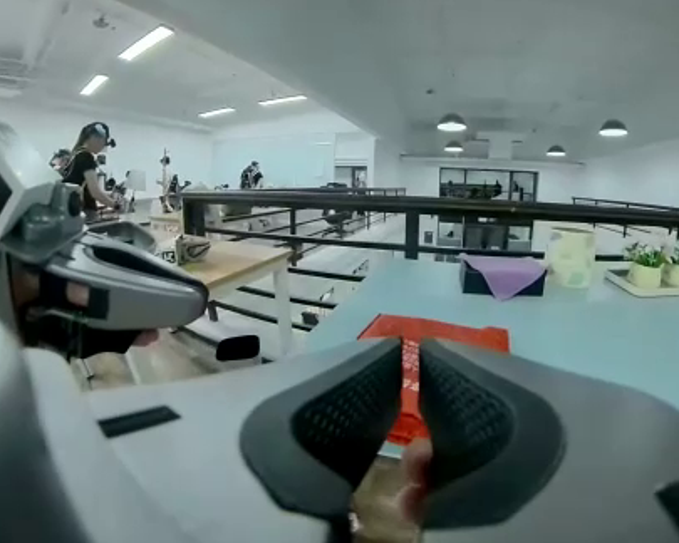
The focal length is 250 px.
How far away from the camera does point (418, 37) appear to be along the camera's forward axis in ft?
8.21

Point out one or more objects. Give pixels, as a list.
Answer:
- bag (440, 334)

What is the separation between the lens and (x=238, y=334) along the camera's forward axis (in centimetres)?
176.4

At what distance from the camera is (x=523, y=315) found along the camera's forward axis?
0.51 meters

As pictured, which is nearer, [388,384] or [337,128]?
[388,384]

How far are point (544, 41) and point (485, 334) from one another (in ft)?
13.89

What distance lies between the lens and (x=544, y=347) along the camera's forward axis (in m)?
0.39

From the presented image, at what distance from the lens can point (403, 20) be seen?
2.24 metres

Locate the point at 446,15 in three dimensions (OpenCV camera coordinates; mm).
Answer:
(1148, -3189, 1953)

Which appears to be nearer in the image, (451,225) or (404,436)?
(404,436)

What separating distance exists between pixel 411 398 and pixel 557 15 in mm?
4074

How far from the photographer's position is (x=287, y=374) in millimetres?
78

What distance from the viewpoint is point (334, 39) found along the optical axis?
2270mm

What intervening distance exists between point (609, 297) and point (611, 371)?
15.47 inches

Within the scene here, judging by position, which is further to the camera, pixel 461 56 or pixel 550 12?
pixel 461 56

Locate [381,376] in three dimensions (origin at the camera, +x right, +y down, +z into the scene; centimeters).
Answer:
(1.5, 4.1, 9.6)

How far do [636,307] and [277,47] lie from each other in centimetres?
292.5

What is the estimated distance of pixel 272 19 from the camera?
157.0 cm
